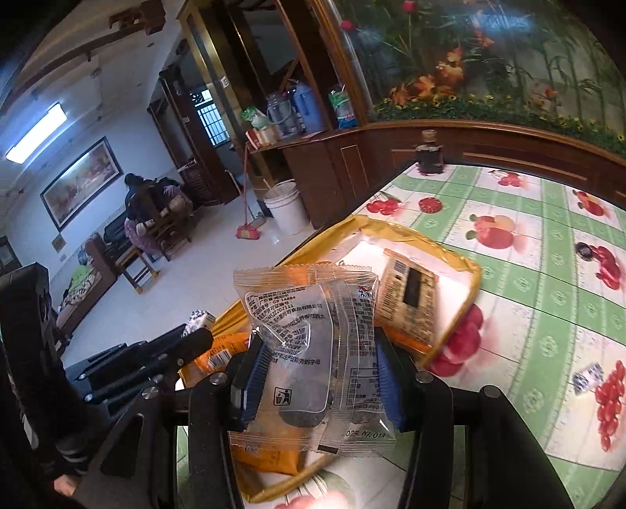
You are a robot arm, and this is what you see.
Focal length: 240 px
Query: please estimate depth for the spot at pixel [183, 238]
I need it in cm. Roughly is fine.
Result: approx. 293 cm
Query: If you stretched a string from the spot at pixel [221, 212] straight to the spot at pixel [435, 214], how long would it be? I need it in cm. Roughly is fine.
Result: approx. 337 cm
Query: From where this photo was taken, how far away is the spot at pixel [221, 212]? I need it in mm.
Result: approx. 3216 mm
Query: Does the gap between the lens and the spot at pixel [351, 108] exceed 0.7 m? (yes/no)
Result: yes
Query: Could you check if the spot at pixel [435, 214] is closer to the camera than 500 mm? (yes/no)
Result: yes
